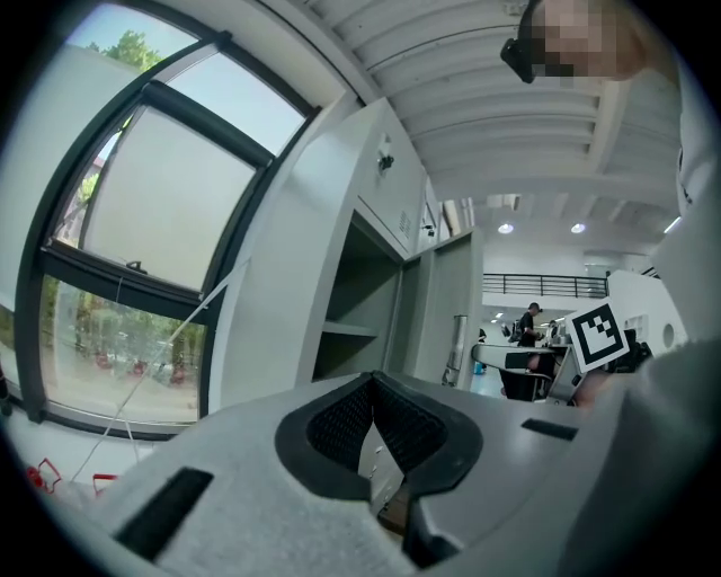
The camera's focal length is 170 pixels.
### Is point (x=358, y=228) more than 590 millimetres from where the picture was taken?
No.

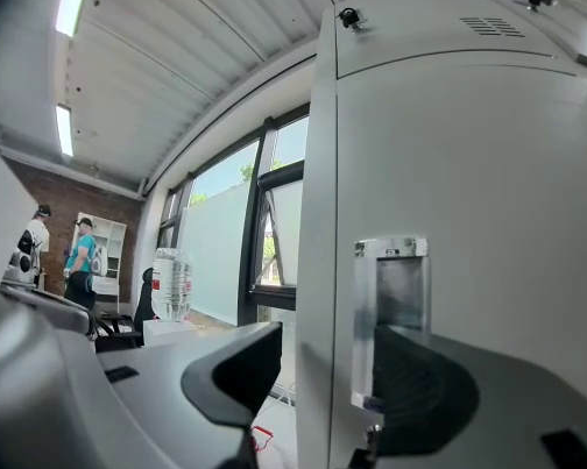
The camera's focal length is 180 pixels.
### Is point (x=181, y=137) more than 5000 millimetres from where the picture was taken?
No.

